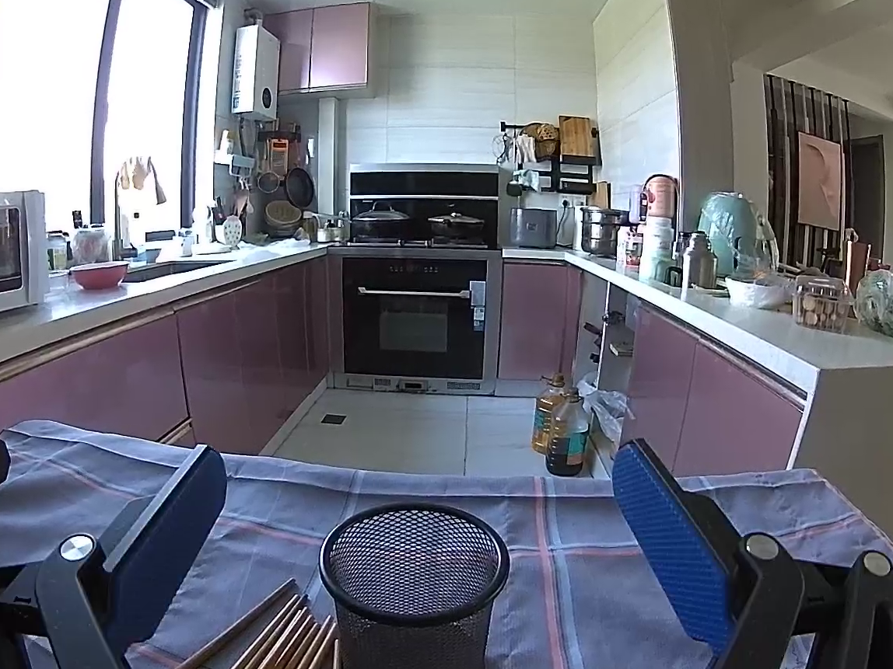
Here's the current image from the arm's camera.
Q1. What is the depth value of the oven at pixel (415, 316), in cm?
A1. 242.2 cm

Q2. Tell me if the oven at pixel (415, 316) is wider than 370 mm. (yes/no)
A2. yes

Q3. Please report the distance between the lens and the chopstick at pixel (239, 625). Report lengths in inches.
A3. 9.0 in

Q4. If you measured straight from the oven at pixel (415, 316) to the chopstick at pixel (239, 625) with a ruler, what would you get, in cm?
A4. 220.4 cm

